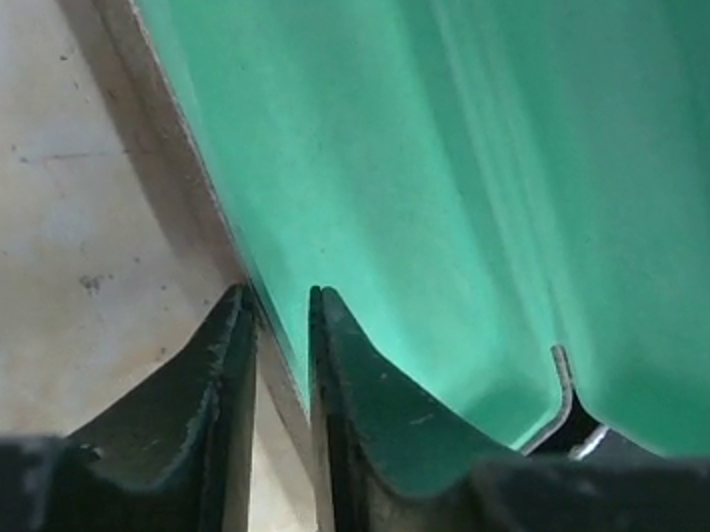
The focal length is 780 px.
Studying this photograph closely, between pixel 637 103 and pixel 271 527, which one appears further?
pixel 271 527

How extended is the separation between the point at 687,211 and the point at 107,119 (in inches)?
4.22

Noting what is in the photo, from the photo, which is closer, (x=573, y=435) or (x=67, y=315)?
(x=67, y=315)

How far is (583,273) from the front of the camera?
177mm

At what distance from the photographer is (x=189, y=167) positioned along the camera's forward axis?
15.1 cm

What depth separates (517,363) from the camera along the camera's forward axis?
19.6cm

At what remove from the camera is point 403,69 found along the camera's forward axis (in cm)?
16.4

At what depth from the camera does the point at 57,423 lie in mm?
150

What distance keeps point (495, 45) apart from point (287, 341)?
7.6 cm

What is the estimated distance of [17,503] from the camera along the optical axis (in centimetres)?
3.3

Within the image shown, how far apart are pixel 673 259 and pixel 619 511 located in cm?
13.1

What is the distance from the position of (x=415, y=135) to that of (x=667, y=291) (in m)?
0.059

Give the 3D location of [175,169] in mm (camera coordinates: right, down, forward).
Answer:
(-35, -19, 149)

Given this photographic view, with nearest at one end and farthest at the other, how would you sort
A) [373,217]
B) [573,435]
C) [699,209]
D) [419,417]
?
[419,417] → [699,209] → [373,217] → [573,435]

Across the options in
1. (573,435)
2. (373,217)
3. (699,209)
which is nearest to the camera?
(699,209)

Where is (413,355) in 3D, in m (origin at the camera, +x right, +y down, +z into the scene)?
(0.013, 0.020, 0.185)

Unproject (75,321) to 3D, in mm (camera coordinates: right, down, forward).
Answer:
(-54, 11, 146)

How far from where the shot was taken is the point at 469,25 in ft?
0.535

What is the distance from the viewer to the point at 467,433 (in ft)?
0.276

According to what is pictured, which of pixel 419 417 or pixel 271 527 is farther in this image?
pixel 271 527

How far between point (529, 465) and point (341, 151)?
0.429 ft

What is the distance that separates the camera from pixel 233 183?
0.496 ft

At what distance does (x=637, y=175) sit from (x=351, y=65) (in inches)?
2.34
